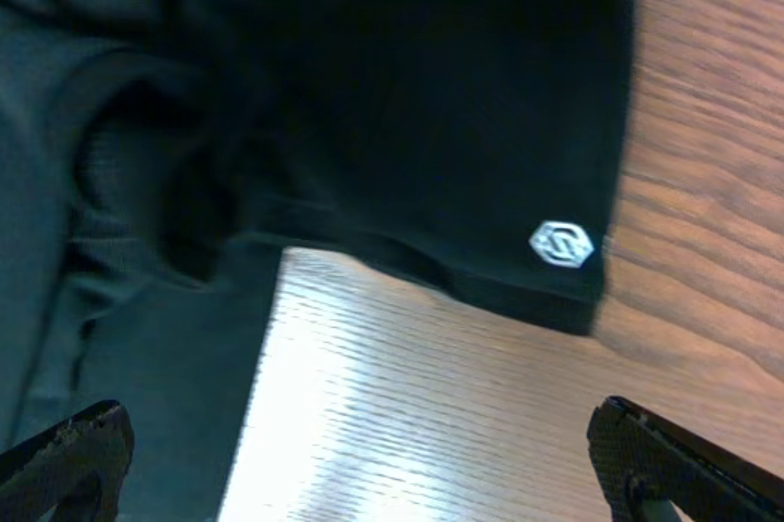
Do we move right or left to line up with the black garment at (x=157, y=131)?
For alignment with the black garment at (x=157, y=131), the direction of travel is left.
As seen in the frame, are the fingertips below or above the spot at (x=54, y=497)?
The fingertips appear above the spot at (x=54, y=497) in the frame.
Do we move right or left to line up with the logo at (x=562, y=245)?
For alignment with the logo at (x=562, y=245), the direction of travel is right.
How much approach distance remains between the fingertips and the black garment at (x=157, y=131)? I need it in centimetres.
Along where the gripper points, the separation between its tips and the black garment at (x=157, y=131) is 5.4 centimetres.
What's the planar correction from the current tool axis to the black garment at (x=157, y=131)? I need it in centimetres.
The in-plane displacement from the gripper axis to the black garment at (x=157, y=131) amounts to 5.2 centimetres left and 4.6 centimetres up.
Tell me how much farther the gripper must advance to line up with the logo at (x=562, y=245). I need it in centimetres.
Along the gripper's pointing direction, the logo at (x=562, y=245) lies ahead of the fingertips by 9.2 centimetres.
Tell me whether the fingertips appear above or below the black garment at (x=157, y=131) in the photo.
In the photo, the fingertips are below the black garment at (x=157, y=131).
